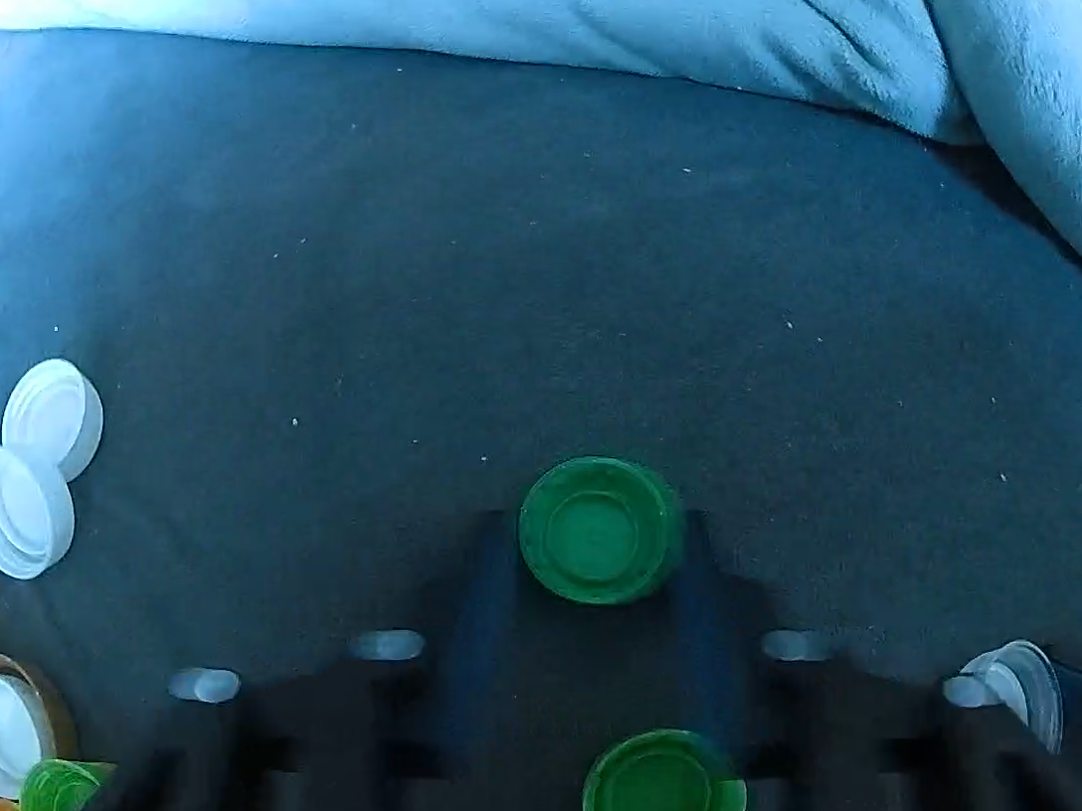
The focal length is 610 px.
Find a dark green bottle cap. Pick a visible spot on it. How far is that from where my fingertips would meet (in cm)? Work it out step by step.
Where the fingertips would meet: pixel (583, 534), depth ~ 13.1 cm
Dark green bottle cap: pixel (600, 531), depth ~ 11.8 cm
Ahead = object depth - fingertip depth = 11.8 - 13.1 = -1.3 cm
Right of the fingertips ~ 0.3 cm
Down from the fingertips ~ -0.4 cm
Distance = sqrt(ahead**2 + right**2 + down**2) = sqrt((-1.3)**2 + 0.3**2 + (-0.4)**2) = 1.4 cm
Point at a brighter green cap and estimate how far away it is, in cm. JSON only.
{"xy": [664, 801], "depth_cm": 9.5}
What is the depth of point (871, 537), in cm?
14.0
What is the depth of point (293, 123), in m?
0.187
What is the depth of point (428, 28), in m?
0.204
